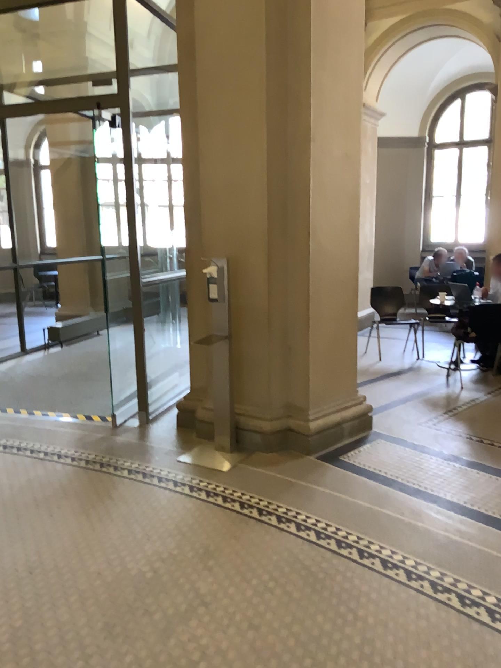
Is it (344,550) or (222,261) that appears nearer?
(344,550)

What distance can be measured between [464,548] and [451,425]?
172 cm

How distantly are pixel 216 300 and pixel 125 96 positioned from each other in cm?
166

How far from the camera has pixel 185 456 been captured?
3.79m

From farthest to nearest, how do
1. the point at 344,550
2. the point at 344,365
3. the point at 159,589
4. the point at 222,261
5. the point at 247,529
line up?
1. the point at 344,365
2. the point at 222,261
3. the point at 247,529
4. the point at 344,550
5. the point at 159,589

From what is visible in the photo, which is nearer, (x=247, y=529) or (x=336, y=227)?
(x=247, y=529)

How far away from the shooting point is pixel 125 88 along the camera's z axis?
156 inches

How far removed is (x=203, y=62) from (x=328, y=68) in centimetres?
83

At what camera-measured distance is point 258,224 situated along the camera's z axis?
3658mm

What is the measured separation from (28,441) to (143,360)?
1021 mm

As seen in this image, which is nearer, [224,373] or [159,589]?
[159,589]

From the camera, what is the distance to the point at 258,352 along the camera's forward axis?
3836 mm

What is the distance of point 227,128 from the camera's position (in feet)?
12.0

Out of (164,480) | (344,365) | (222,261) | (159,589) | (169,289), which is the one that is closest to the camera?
(159,589)

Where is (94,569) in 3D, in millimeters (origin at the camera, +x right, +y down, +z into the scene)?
(-725, 1089, 2553)

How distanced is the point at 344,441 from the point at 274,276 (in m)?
1.29

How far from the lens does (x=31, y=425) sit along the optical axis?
4297 millimetres

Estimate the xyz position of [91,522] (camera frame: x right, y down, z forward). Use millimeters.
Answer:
(-856, 1015, 2967)

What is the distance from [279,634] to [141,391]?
253 cm

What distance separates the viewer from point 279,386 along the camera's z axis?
153 inches

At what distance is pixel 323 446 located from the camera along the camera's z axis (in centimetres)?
388

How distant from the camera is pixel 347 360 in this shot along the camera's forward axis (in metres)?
4.05

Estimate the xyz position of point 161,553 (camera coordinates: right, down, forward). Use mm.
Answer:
(-430, 1060, 2660)
